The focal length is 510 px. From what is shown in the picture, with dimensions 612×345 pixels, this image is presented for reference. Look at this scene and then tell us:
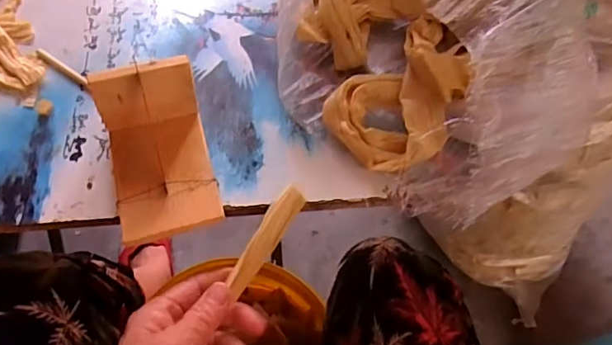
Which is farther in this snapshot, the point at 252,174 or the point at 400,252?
the point at 400,252

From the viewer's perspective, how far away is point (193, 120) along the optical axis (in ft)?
1.326

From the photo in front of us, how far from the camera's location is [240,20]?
480 millimetres

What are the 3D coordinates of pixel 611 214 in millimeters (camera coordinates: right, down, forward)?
(530, 71, 916)

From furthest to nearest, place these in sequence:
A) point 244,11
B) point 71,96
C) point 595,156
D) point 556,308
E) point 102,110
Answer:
1. point 556,308
2. point 595,156
3. point 244,11
4. point 71,96
5. point 102,110

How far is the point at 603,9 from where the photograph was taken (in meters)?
0.389

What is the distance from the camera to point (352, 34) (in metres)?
0.438

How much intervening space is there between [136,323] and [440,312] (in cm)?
29.8

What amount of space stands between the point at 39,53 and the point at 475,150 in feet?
1.238

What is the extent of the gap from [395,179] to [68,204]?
25.1 cm

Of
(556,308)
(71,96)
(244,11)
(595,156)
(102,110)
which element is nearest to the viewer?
(102,110)

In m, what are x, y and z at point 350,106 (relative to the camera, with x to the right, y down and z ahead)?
(0.035, -0.053, 0.411)

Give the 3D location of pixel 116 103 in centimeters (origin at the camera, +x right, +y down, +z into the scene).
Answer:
(-14.2, -5.2, 37.0)

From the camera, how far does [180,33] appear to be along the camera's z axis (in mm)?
464

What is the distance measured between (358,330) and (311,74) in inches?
9.58

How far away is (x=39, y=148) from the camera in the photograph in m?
0.392

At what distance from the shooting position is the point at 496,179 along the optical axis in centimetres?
36.7

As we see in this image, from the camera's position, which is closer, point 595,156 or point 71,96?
point 71,96

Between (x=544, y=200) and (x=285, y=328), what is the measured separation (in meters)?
0.341

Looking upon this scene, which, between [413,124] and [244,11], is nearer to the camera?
[413,124]

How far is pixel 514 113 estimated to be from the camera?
1.155 feet

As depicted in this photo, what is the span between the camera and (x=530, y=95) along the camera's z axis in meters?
0.342

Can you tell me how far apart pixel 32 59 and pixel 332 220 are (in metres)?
0.582
